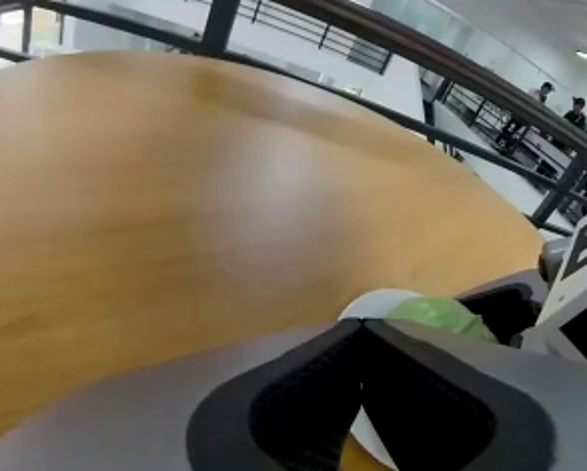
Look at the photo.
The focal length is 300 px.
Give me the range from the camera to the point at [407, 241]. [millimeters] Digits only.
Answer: 343
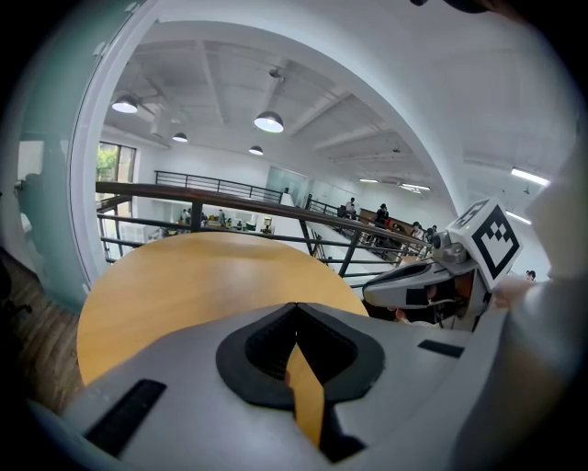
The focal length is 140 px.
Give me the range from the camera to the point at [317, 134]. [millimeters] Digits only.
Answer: 5033
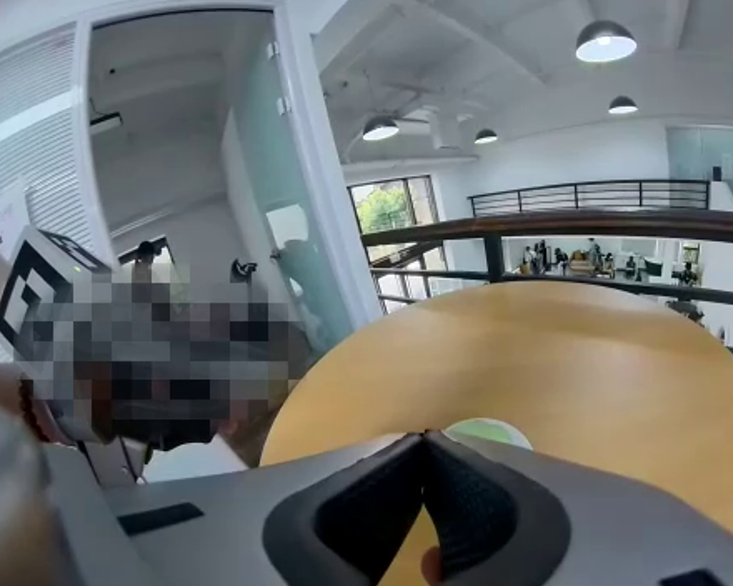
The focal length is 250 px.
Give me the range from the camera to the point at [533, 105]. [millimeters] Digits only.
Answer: 4366
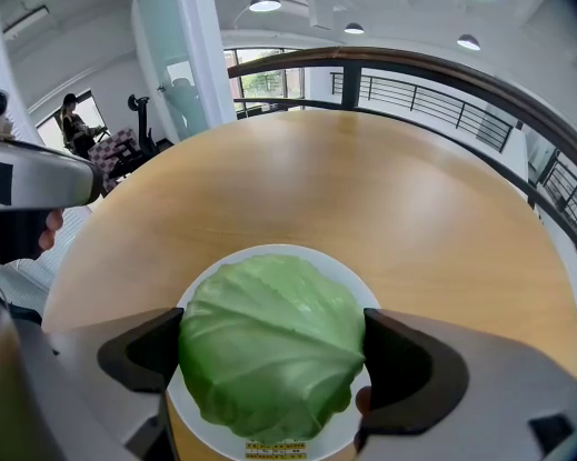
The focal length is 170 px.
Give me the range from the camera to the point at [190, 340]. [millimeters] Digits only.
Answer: 58
